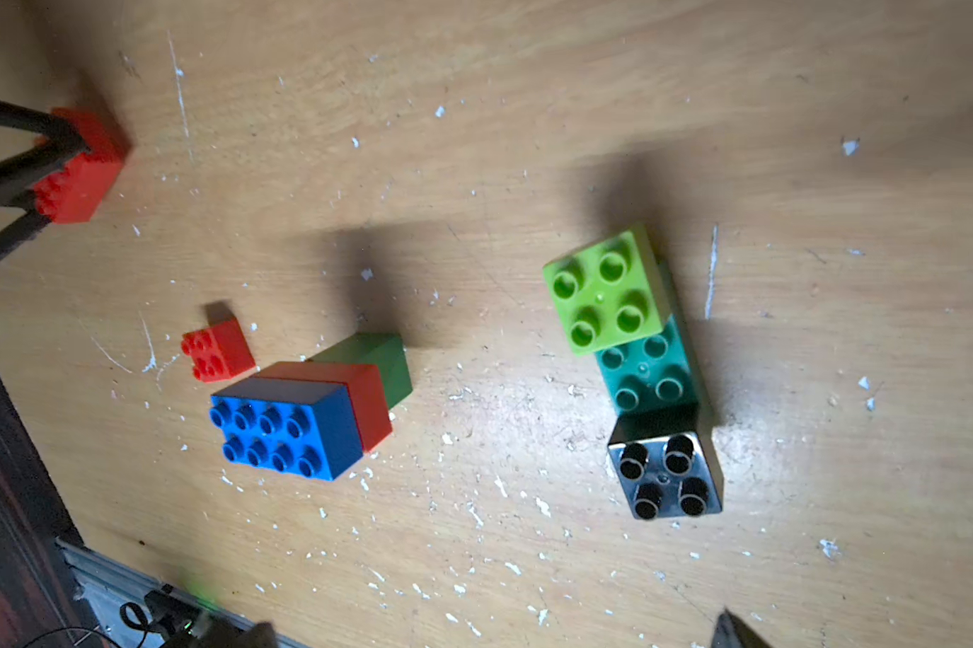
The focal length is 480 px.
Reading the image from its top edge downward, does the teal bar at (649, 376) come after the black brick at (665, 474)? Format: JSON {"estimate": "no"}
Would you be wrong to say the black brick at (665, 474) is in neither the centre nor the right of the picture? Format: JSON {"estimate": "yes"}
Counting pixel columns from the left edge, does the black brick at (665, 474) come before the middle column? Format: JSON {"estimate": "no"}
